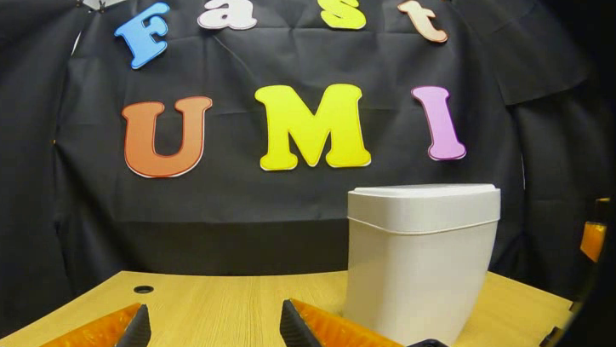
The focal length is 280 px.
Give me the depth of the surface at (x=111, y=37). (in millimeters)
730 millimeters
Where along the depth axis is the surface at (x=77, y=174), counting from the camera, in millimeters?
613 millimeters
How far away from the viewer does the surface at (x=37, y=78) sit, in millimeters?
501 millimeters
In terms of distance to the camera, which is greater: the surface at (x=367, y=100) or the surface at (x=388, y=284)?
the surface at (x=367, y=100)
